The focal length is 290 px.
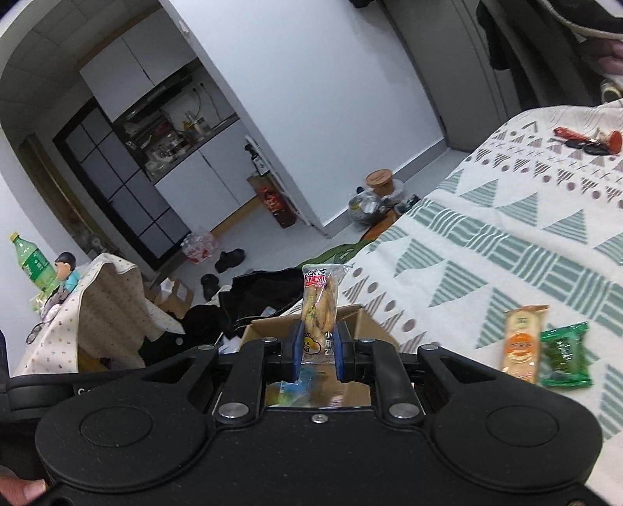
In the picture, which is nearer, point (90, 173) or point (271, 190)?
point (271, 190)

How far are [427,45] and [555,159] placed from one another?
115.2 cm

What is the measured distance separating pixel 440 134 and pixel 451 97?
0.281 meters

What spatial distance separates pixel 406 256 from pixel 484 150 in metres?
0.291

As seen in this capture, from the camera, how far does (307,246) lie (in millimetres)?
1519

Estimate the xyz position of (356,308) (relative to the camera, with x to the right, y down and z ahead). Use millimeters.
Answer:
(33, 47, 258)

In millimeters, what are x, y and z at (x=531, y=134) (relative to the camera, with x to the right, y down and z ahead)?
(419, -241, 424)

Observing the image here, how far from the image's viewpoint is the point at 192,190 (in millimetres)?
2230

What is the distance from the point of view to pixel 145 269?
2666 millimetres

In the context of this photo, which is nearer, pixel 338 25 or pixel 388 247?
pixel 388 247

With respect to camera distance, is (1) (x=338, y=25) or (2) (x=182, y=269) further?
(2) (x=182, y=269)

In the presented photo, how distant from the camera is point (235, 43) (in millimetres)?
957

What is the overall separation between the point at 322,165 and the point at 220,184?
1.309m

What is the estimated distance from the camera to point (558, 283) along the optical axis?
23.4 cm

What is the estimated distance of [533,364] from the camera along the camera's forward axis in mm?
182

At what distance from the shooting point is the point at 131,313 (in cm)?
81.2

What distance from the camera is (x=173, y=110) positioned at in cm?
227.7
